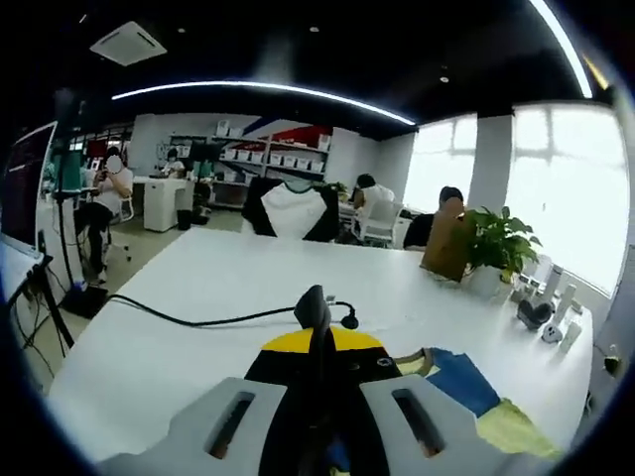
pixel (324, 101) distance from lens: 3927 mm
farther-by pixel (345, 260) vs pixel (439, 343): 438 mm
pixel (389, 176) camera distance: 4691 mm
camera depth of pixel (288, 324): 378 mm
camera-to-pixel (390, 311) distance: 485 mm
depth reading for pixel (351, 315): 405 mm
